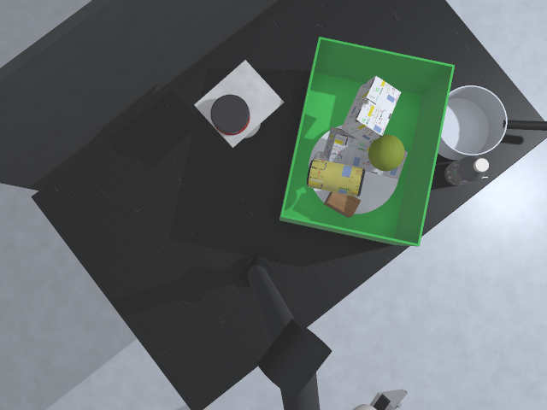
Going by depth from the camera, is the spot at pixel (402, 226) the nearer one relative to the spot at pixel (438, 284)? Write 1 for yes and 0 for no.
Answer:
1
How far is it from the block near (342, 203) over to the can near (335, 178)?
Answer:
Approx. 0.13 meters
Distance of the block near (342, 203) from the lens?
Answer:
Approx. 1.22 meters
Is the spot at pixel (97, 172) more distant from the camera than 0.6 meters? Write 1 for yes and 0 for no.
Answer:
1
